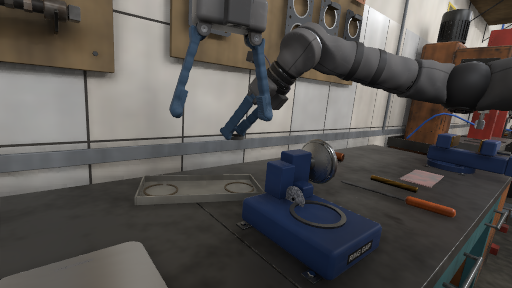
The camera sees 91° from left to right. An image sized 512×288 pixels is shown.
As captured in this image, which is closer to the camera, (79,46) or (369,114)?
(79,46)

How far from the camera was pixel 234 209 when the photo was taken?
56.8cm

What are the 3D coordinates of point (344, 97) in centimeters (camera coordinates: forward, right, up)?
(132.6, 46.8, 24.6)

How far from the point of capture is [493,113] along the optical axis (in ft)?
6.50

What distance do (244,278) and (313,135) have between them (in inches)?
36.16

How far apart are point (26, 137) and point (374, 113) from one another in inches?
64.11

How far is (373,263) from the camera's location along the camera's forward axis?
0.42 meters

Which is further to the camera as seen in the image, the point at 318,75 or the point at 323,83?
the point at 323,83

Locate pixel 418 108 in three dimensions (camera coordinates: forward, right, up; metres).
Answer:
(1.768, 1.146, 0.250)

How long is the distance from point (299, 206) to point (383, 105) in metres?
1.41

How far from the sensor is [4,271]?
0.34 m

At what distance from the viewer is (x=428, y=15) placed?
1801mm

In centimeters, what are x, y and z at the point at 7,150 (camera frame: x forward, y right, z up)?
(54.1, -53.6, -1.4)

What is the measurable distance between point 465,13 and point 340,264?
77.63 inches

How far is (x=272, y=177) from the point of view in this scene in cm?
52.8

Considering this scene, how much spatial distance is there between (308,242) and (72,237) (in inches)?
15.37

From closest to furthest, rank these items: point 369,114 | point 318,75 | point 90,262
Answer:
point 90,262 < point 318,75 < point 369,114

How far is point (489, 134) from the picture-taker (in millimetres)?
2006

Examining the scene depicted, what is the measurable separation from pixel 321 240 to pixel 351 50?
0.35 m

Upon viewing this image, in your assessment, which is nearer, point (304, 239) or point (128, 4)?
point (304, 239)

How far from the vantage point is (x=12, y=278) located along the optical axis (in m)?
0.30

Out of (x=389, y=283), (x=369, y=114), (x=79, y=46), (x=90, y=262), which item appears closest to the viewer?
(x=90, y=262)

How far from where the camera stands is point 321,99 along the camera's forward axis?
120.4 cm
